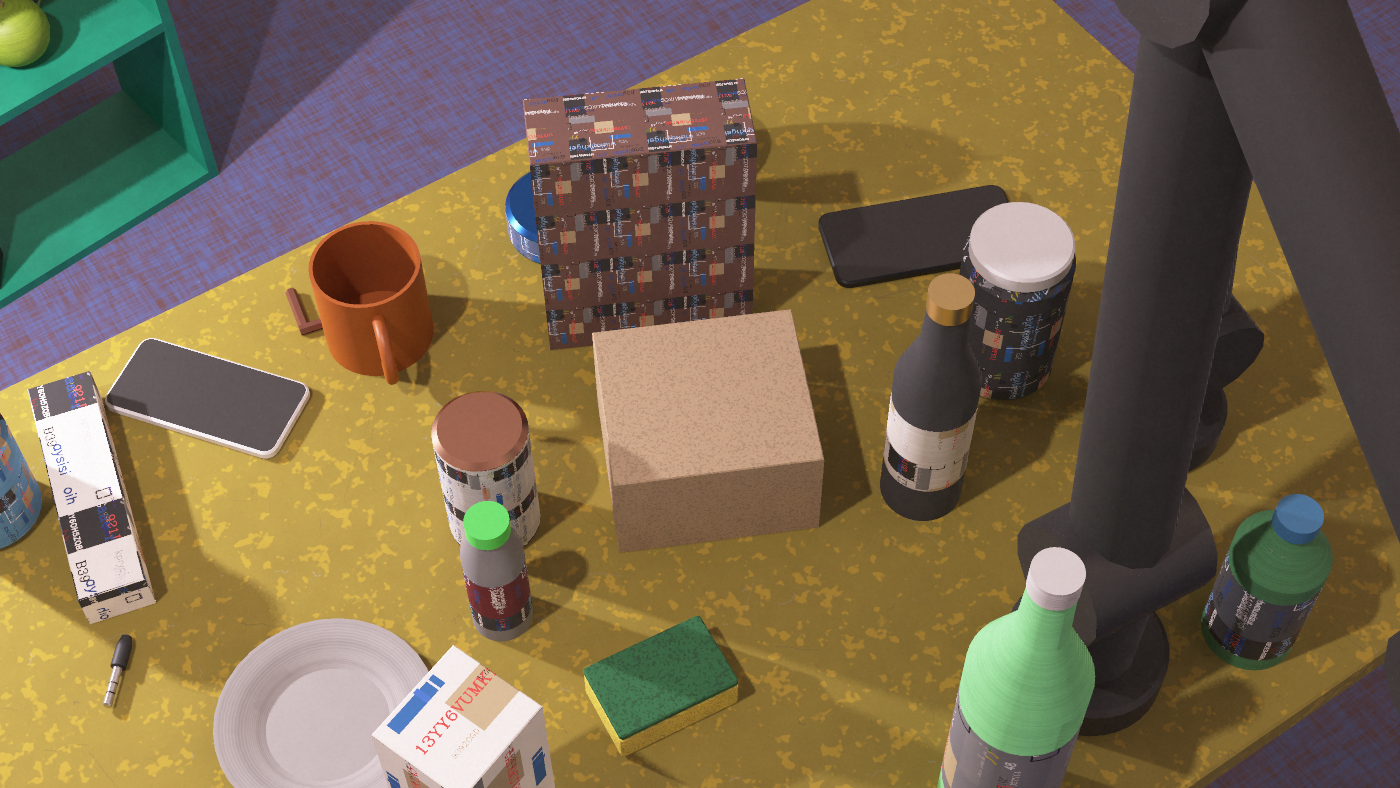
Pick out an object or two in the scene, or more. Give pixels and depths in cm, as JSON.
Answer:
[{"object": "bottle", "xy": [1023, 687], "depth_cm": 112.6}]

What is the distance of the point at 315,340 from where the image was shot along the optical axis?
153.8 centimetres

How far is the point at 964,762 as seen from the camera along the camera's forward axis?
1.216m

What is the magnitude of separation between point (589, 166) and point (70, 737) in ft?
1.724

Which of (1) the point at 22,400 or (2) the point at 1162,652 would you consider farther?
(1) the point at 22,400

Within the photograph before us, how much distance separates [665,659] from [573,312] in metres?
0.297

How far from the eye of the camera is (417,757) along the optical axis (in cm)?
111.1

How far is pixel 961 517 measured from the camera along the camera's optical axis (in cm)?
144.2

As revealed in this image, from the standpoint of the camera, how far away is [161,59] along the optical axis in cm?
237.2

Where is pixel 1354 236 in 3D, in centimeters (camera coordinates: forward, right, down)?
(85.3, 28.2, -6.8)

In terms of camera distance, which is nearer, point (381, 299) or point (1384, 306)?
point (1384, 306)

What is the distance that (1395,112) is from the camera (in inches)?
100.98

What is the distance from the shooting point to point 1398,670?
89.7 centimetres

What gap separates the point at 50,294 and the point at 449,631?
1218 mm

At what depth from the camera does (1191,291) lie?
1019 millimetres

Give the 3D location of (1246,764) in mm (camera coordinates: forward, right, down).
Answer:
(2036, 563, 381)

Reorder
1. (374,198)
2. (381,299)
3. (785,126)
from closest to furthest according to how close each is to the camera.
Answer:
1. (381,299)
2. (785,126)
3. (374,198)

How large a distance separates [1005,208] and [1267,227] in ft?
0.980
